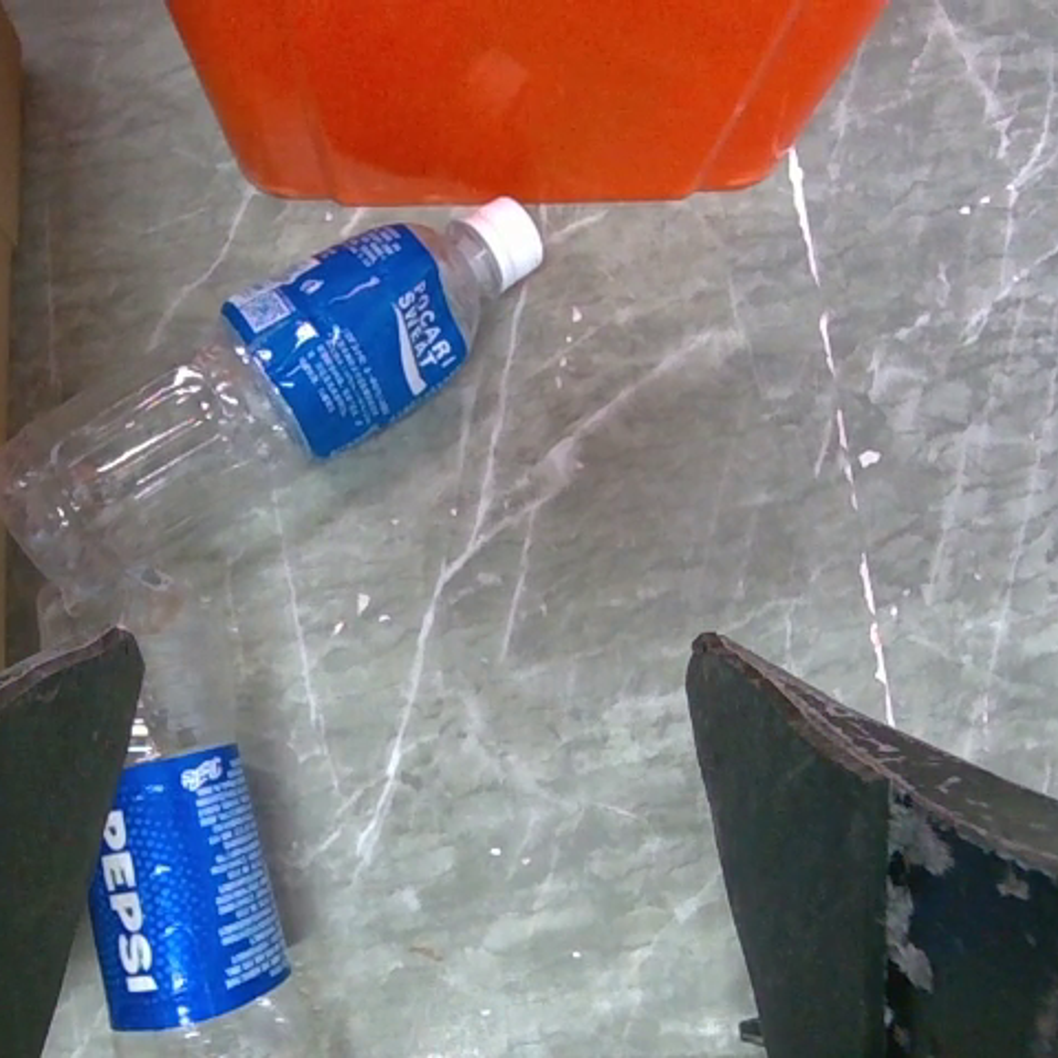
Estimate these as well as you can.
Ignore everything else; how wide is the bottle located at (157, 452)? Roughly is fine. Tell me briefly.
Somewhere near 6 centimeters.

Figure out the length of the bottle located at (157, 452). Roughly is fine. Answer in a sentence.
I make the bottle located at (157, 452) about 21 centimeters.

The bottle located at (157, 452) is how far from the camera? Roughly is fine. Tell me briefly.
Estimated at 31 centimeters.

